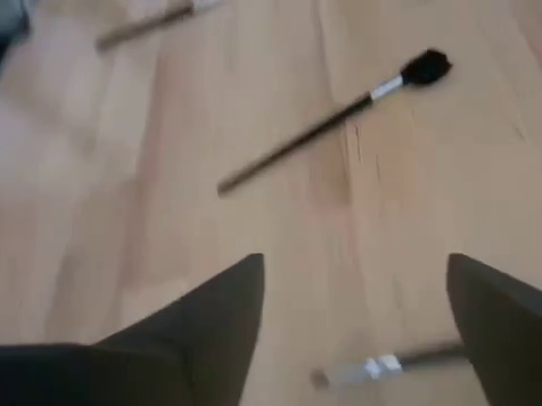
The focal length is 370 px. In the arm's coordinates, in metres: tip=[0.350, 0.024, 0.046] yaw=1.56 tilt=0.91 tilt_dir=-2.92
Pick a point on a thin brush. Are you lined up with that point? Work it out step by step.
Thin brush: pixel (426, 68)
Going straight down, the gripper lands at: (387, 316)
Error right in the image ≈ 0.035 m
Error up in the image ≈ 0.138 m
Image right, in the arm's axes = (cos(yaw), sin(yaw)) = (cos(1.56), sin(1.56)) = (0.011, 1.000)
Image up, in the arm's axes = (-sin(yaw), cos(yaw)) = (-1.000, 0.011)
Move = error right × image right + error up × image up = 0.035 × (0.011, 1.000) + 0.138 × (-1.000, 0.011) = (-0.138, 0.037) m
Goal = tip + move = (0.350, 0.024) + (-0.138, 0.037) = (0.212, 0.061) m
Distance to move = √((-0.138)² + 0.037²) = 0.143 m
Lined up (within 0.02 m)? 0.143 ≥ 0.02, so no
